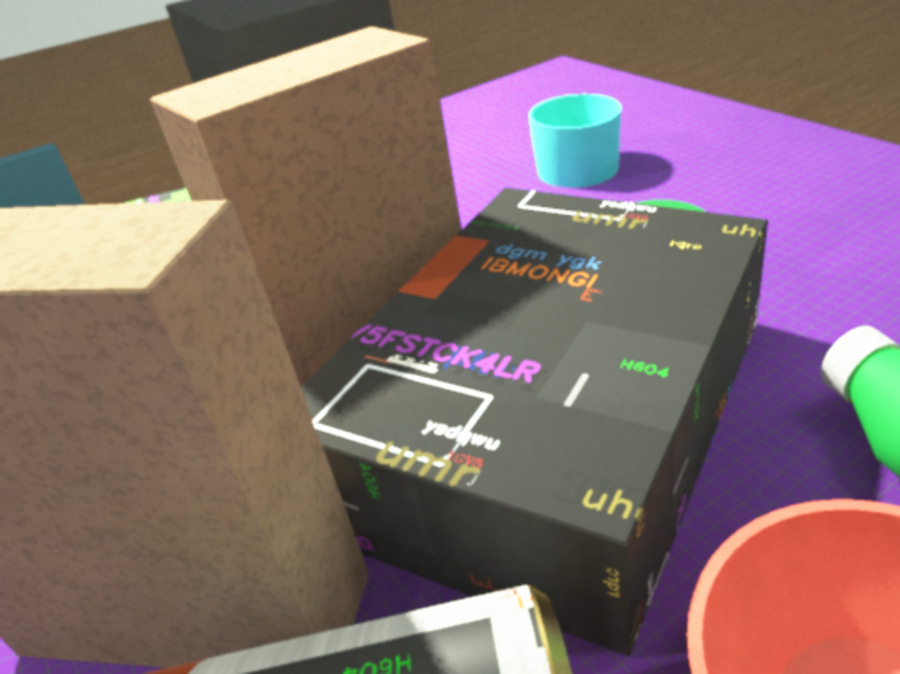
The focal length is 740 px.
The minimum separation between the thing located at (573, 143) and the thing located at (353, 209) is 5.2 inches.
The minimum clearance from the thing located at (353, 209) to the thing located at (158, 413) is 3.6 inches.
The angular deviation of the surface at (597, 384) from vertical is 90 degrees.
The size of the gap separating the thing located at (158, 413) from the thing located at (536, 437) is 0.3 inches.
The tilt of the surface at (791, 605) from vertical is 40 degrees.
